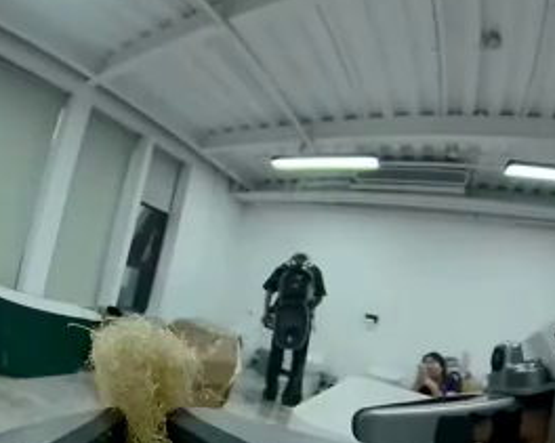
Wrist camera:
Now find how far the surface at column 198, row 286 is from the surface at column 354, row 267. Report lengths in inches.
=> 83.9
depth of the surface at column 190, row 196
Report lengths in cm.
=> 411.3
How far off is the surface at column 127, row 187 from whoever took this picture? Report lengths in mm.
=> 3307
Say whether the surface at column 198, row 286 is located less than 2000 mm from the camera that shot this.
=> no
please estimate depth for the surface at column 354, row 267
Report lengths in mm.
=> 4543
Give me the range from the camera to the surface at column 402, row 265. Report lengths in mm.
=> 4345
